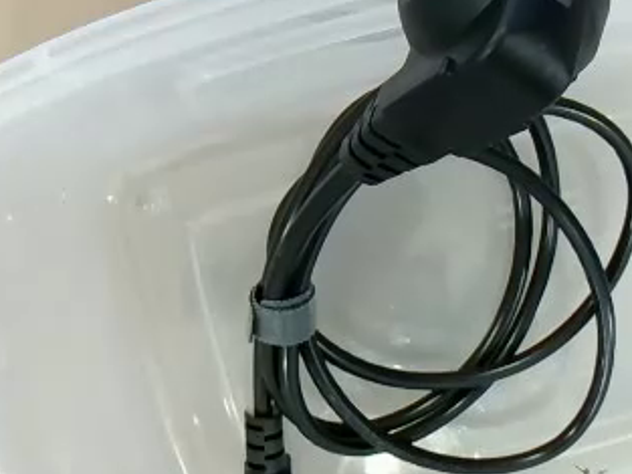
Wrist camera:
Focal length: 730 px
From the viewpoint of this photo, pixel (87, 192) is 8.6 inches away.
Straight-line distance, pixel (624, 436) to pixel (122, 360): 7.5 inches.
As the crow flies, pixel (283, 404) to pixel (87, 192) is 3.5 inches.
